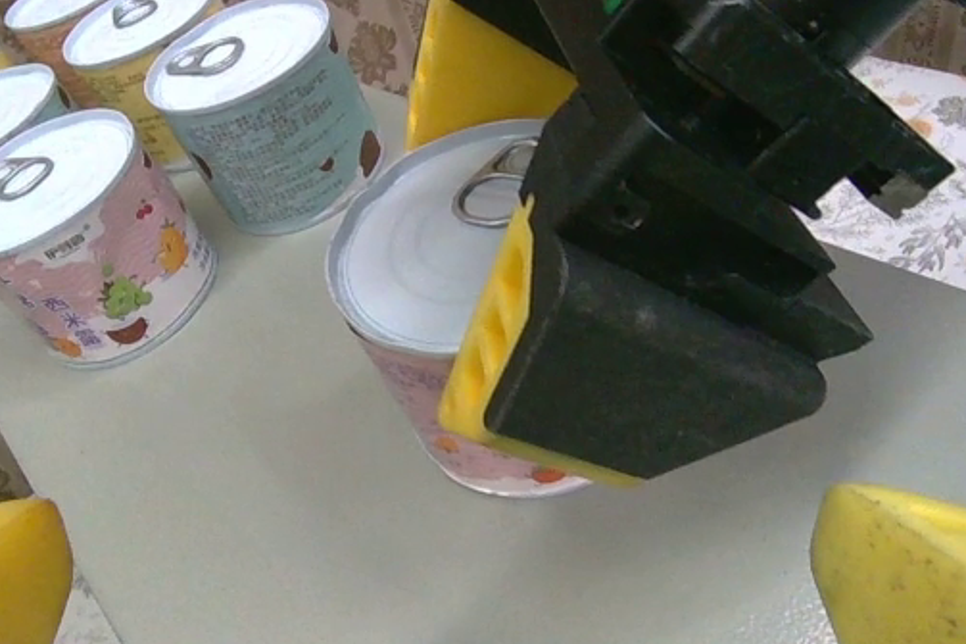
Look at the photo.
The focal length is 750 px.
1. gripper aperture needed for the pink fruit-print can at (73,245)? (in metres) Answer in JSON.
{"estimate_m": 0.067}
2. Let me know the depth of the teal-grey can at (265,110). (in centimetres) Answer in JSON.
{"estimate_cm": 25.8}
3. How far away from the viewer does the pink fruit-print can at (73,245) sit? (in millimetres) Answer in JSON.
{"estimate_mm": 237}
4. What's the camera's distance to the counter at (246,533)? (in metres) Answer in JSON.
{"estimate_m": 0.207}
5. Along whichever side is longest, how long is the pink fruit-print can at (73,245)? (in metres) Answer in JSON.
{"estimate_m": 0.097}
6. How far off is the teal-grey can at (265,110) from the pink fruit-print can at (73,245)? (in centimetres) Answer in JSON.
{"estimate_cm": 7.7}
